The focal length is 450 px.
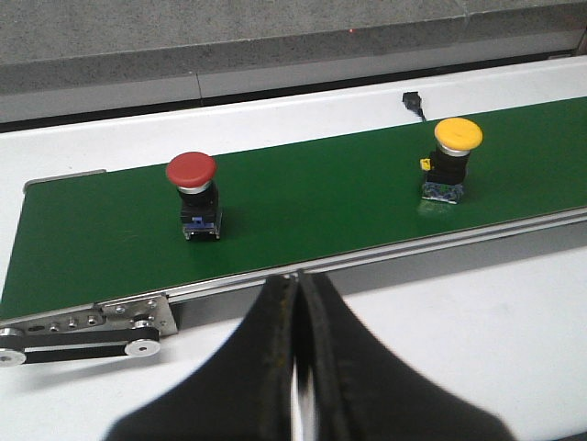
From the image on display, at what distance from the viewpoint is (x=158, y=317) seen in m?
0.379

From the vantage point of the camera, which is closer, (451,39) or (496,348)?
(496,348)

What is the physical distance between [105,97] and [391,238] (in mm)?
429

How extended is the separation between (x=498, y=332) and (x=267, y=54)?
16.58 inches

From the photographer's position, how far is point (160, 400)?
6.2 centimetres

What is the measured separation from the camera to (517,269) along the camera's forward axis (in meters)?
0.449

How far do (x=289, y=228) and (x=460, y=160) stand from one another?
0.516ft

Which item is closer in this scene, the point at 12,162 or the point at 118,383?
the point at 118,383

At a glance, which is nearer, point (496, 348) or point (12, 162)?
point (496, 348)

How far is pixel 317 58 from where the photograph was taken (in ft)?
2.010

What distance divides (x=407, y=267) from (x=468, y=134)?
15.0 cm

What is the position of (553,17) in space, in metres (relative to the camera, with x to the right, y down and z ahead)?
(0.365, -0.256, 0.638)

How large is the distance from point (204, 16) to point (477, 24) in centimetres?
37.2

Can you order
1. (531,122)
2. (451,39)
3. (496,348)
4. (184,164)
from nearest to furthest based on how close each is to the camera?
1. (184,164)
2. (496,348)
3. (531,122)
4. (451,39)

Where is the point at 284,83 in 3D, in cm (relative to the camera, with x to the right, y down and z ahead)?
(-1.3, -16.6, 63.8)

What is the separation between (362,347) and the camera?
80 millimetres

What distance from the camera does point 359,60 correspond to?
24.87 inches

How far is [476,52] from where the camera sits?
0.662 metres

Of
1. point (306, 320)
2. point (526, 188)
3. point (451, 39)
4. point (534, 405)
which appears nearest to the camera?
point (306, 320)

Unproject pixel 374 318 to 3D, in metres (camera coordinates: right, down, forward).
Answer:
(0.075, 0.109, 0.418)

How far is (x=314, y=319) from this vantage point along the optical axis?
0.092 m

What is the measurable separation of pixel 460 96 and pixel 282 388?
25.46 inches

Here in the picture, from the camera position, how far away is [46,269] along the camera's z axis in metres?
0.376
